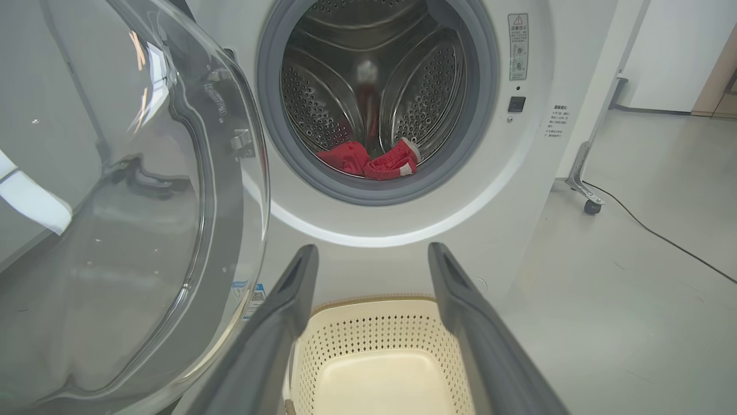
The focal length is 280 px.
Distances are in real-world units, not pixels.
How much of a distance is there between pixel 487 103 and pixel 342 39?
37.3 centimetres

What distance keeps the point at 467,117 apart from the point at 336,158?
0.697 ft

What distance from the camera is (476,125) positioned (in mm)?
401

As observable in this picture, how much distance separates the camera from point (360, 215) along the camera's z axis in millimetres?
451

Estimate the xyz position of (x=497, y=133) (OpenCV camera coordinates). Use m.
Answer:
(0.187, -0.126, 0.407)

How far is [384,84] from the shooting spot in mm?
648

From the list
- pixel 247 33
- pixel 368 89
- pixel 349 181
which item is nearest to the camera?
pixel 247 33

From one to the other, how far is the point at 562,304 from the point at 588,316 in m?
0.072

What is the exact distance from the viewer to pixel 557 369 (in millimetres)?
595

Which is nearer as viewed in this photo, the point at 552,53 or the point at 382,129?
the point at 552,53

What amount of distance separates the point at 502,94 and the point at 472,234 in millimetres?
214

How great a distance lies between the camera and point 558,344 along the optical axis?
0.648 metres

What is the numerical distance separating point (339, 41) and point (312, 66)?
3.14 inches

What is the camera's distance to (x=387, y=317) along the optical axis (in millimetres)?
494

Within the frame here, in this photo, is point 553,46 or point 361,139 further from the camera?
point 361,139

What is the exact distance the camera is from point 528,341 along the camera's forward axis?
635mm

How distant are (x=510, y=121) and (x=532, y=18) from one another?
0.406 ft

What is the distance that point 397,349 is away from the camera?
51.6 cm

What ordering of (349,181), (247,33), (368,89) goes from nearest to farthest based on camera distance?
1. (247,33)
2. (349,181)
3. (368,89)

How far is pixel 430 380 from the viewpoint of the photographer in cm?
47.4

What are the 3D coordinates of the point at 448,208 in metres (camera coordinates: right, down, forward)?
(0.128, -0.019, 0.453)

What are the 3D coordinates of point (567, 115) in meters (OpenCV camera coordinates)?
(0.264, -0.139, 0.366)

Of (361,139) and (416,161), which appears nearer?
(416,161)
